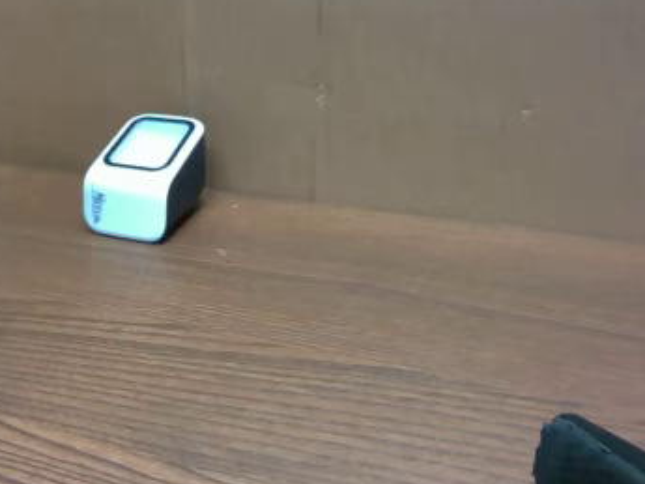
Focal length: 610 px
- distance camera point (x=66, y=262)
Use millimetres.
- roughly 517 mm
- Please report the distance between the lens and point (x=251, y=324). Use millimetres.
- roughly 451 mm
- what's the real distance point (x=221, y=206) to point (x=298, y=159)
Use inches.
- roughly 3.8 in
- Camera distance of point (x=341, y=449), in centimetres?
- roughly 34.6 cm
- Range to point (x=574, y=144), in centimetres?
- roughly 58.0 cm
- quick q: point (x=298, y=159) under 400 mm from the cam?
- nope
